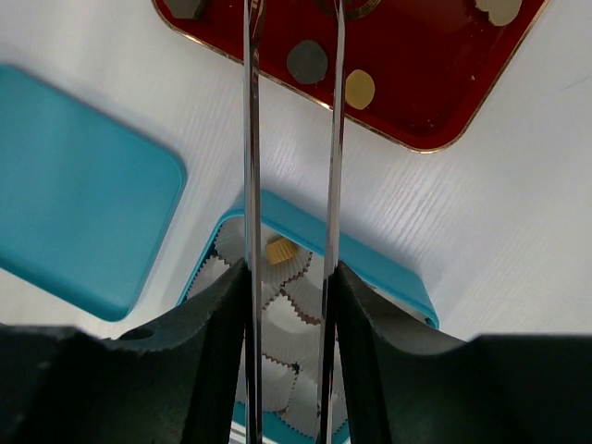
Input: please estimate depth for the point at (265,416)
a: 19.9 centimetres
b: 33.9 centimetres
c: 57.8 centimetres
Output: b
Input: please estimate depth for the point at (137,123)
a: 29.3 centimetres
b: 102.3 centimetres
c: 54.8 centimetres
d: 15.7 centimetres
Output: a
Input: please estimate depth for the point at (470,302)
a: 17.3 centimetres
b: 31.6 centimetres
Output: b
